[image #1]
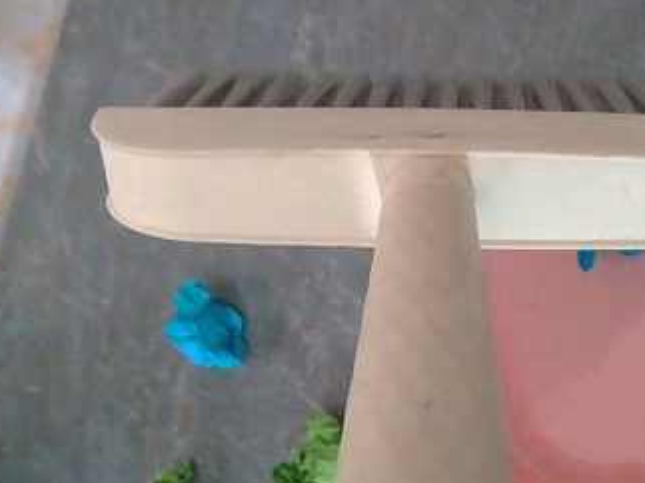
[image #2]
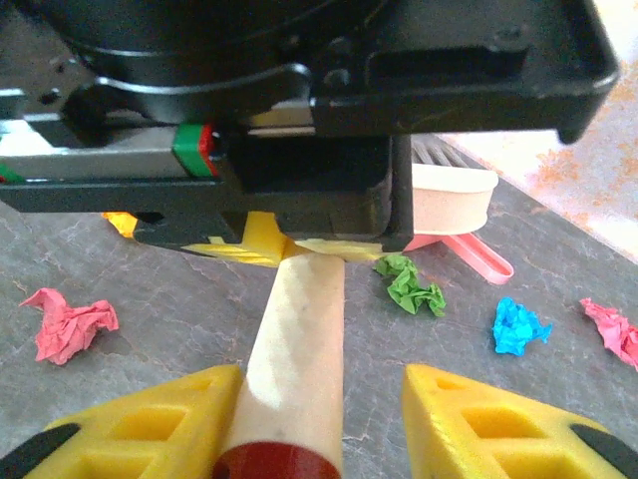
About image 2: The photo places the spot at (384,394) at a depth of 29.4 centimetres.
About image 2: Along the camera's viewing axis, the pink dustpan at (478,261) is 35.8 centimetres out.
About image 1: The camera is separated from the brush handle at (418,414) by 9.4 centimetres.
